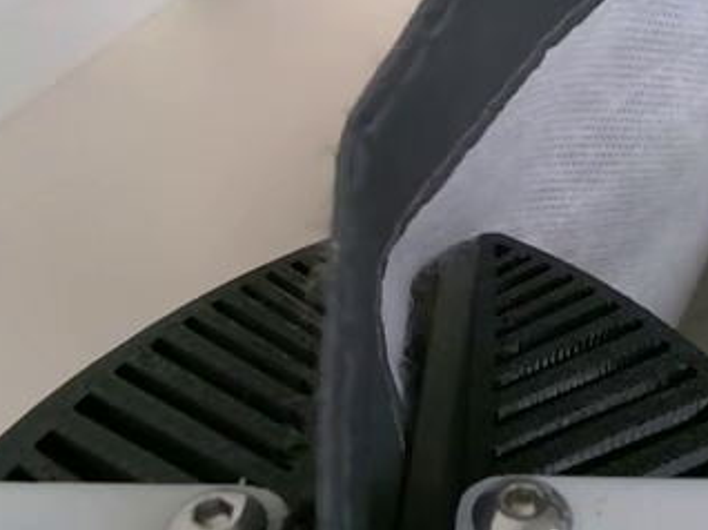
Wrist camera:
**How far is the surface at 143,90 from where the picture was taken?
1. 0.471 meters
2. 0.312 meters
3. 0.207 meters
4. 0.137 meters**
1

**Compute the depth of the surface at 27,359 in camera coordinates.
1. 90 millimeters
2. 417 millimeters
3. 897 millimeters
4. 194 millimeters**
2

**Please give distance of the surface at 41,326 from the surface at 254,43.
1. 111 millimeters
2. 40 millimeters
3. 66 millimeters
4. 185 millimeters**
4

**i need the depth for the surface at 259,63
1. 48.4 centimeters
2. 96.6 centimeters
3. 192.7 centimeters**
1

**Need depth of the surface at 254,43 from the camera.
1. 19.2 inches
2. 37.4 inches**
1

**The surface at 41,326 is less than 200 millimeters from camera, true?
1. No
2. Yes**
1

